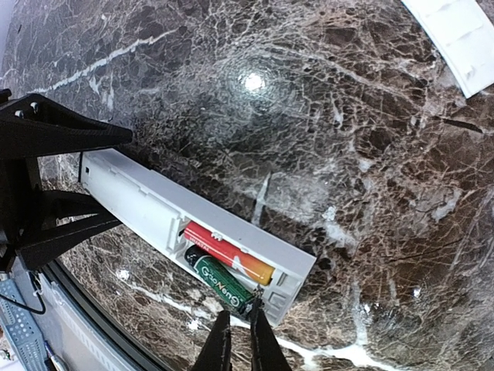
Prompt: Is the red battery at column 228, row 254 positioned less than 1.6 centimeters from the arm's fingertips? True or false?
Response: False

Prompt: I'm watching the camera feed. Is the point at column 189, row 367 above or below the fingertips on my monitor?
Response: Below

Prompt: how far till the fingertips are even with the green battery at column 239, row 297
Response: 6 millimeters

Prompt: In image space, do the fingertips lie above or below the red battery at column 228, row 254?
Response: Below

